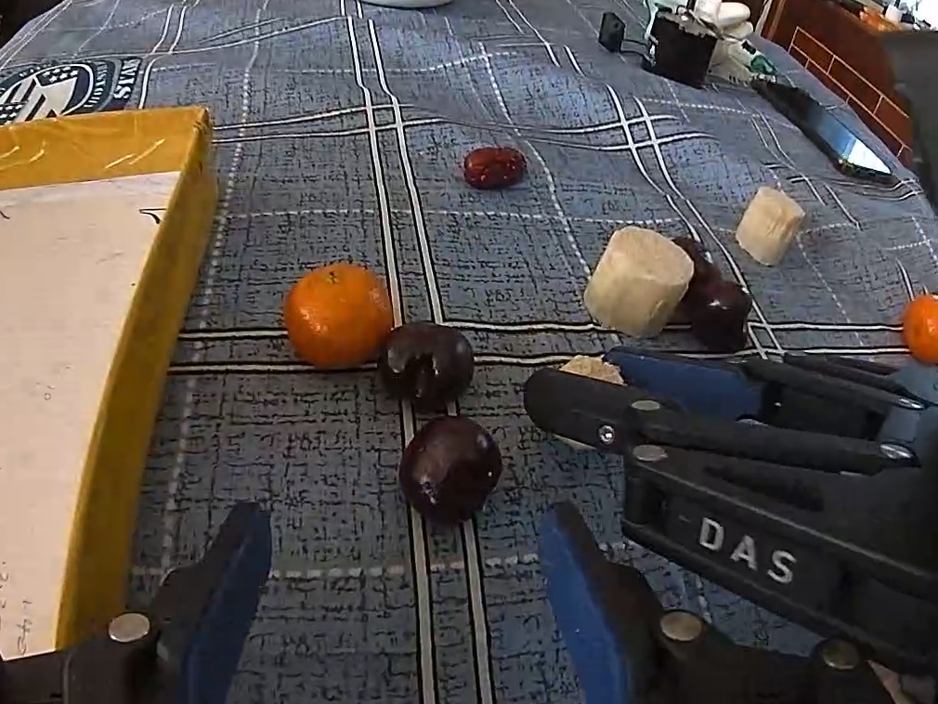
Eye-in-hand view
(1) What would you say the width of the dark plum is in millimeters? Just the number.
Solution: 26
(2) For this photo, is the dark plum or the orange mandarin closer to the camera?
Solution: dark plum
